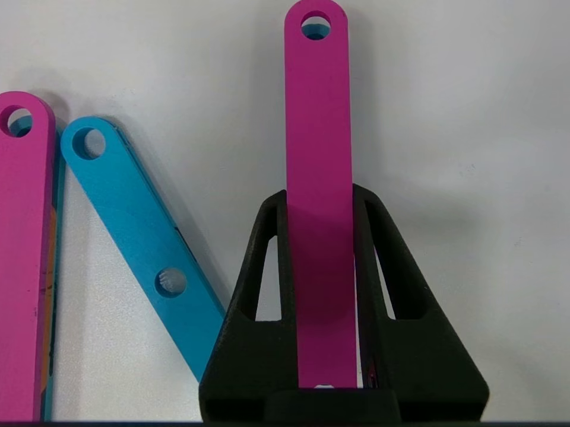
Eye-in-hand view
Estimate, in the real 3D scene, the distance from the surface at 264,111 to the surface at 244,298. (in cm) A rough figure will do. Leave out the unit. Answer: 7
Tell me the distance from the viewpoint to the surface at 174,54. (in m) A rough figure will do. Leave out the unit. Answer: 0.13
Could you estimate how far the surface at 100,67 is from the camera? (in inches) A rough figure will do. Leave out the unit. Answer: 5
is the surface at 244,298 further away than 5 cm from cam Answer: yep
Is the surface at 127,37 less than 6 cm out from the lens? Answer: nope
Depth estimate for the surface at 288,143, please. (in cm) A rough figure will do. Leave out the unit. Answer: 12
